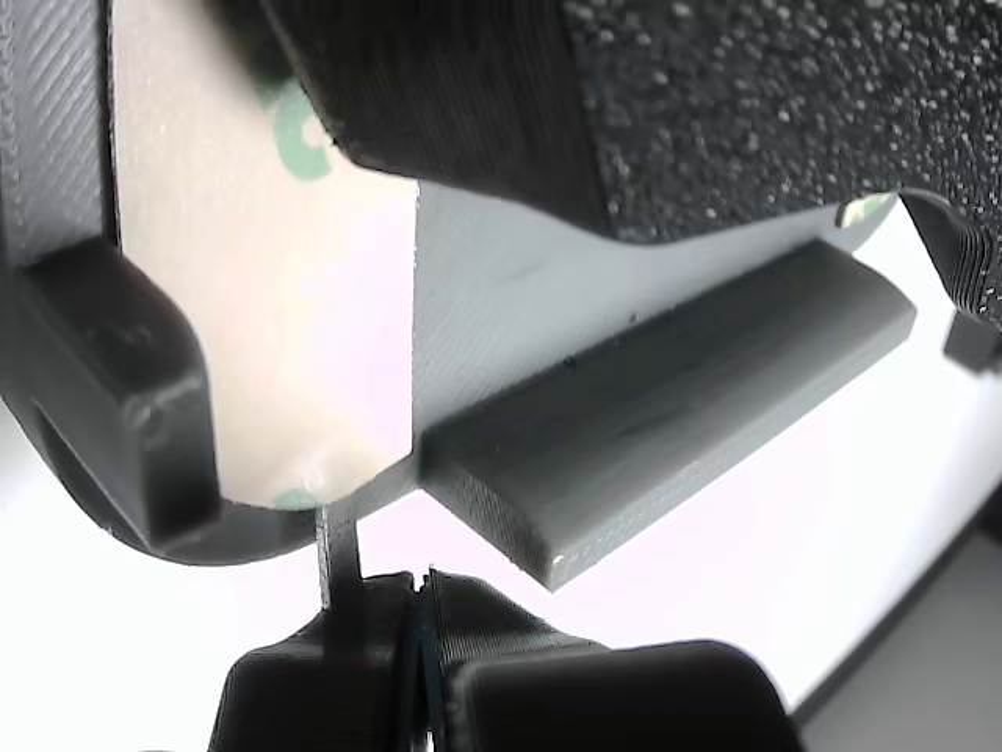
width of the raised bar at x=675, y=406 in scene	2.3 cm
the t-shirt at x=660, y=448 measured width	not in the image
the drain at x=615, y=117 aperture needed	can't see any drain
